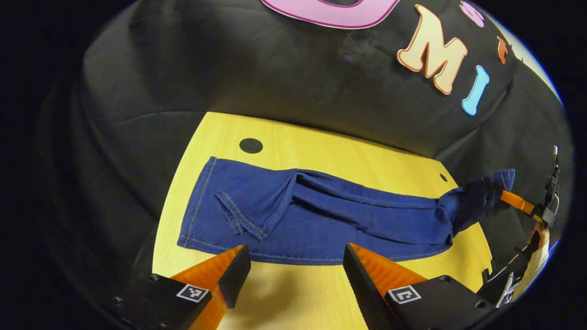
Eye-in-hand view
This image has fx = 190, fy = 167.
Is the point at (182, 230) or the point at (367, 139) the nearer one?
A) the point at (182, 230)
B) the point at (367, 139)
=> A
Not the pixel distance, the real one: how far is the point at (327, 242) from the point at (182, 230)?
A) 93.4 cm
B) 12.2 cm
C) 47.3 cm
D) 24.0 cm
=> D
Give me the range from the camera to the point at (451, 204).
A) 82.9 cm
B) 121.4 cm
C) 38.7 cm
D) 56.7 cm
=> C
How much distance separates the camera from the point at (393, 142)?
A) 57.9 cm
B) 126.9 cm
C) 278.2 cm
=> A
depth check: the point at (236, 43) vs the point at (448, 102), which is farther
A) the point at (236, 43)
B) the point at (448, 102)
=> B
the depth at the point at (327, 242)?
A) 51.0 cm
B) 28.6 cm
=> B
